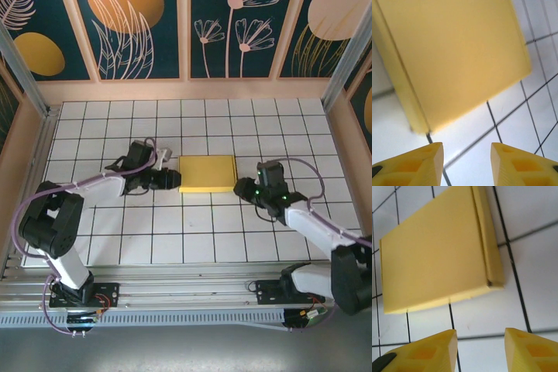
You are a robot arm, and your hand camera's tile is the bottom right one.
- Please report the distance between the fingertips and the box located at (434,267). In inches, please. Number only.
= 5
